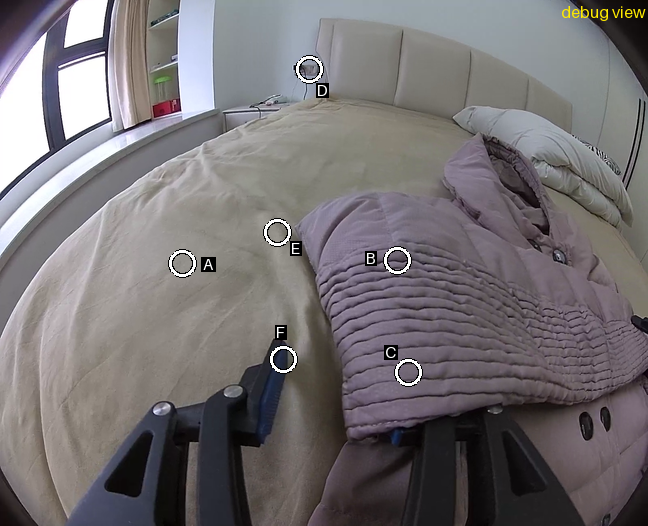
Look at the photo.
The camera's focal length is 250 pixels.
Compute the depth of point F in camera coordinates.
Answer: 4.1 in
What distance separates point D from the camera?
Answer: 46.6 in
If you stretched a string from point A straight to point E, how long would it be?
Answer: 3.2 in
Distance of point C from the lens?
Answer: 2.9 in
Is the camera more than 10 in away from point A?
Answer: no
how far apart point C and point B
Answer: 2.0 in
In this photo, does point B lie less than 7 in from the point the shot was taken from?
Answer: yes
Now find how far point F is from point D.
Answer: 70.2 in
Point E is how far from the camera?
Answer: 7.9 in
